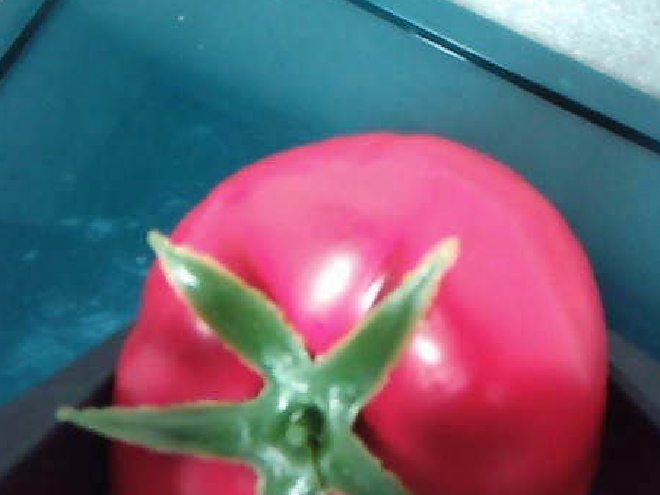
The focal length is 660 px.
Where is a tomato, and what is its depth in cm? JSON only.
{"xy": [481, 419], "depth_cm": 7.8}
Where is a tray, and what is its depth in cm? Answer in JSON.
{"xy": [178, 37], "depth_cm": 16.9}
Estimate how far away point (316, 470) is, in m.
0.073
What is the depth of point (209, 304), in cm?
8.0
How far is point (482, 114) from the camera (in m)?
0.158
